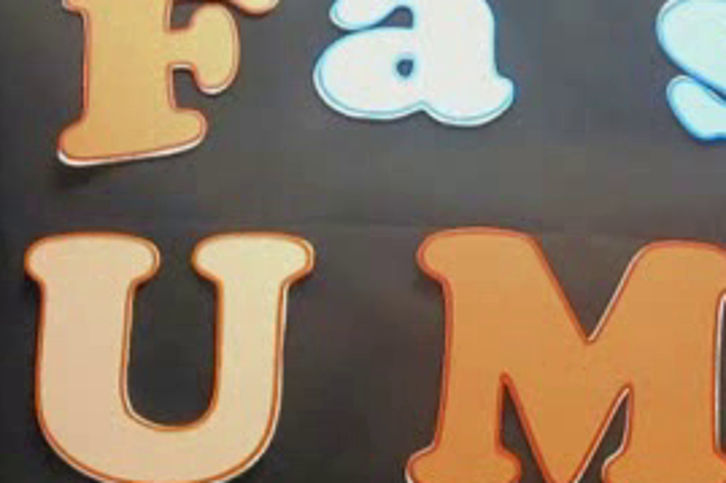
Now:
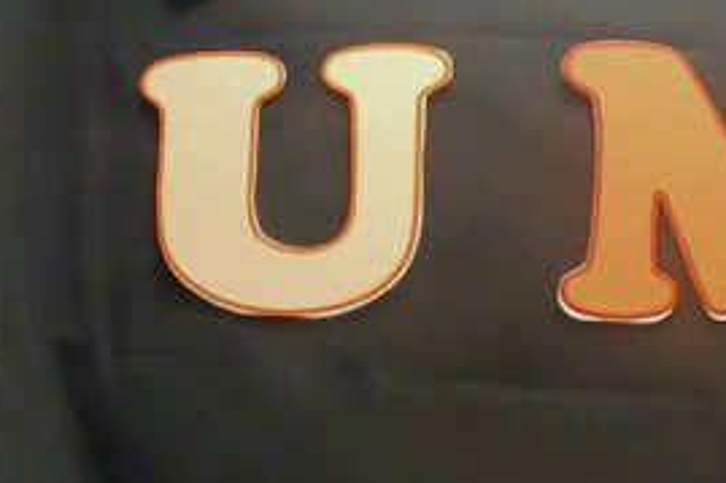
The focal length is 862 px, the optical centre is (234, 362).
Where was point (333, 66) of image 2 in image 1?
[203, 252]
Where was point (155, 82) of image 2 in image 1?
[38, 260]
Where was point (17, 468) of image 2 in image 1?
out of view
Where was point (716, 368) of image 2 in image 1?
out of view
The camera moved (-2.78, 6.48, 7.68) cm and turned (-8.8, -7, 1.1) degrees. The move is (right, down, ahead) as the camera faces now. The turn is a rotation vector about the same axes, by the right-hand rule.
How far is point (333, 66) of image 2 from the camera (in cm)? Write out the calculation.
In image 1: (203, 252)
Lens distortion: too large to triangulate
Estimated depth: about 92.3 cm
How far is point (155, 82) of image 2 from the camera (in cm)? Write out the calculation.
In image 1: (38, 260)
Lens distortion: too large to triangulate
Estimated depth: about 98.9 cm
